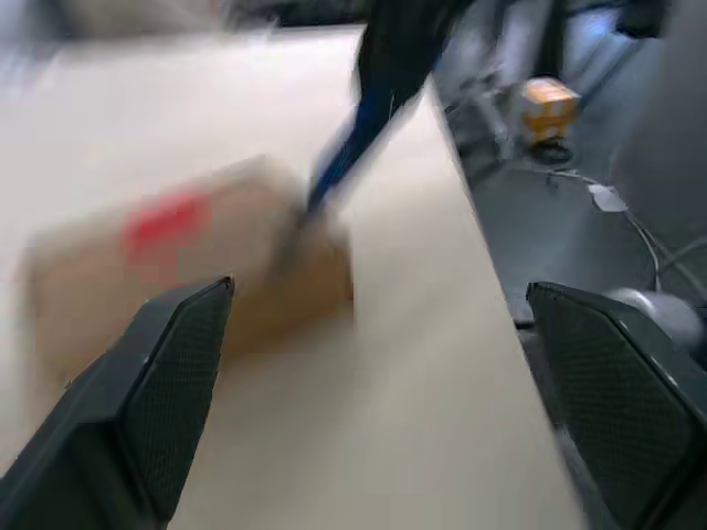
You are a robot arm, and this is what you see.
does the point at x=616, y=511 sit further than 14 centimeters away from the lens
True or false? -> False
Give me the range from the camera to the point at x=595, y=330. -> The point at x=595, y=330 sits about 8 centimeters away.
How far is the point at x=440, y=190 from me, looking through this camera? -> It's about 35 centimeters away.
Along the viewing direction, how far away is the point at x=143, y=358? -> 6 centimeters.
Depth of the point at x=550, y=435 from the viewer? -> Somewhere near 19 centimeters.
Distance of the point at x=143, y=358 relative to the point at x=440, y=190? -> Around 31 centimeters, point to point.
